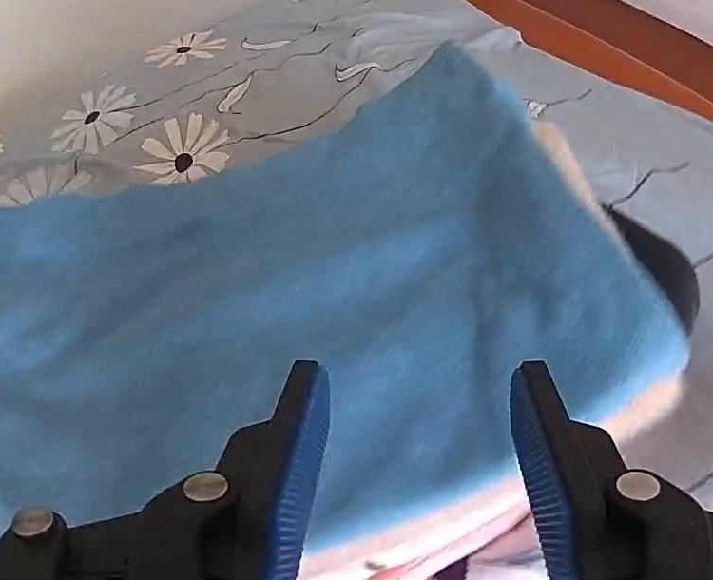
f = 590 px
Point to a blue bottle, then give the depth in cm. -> No blue bottle visible.
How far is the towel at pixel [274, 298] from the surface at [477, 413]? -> 10.0 cm.
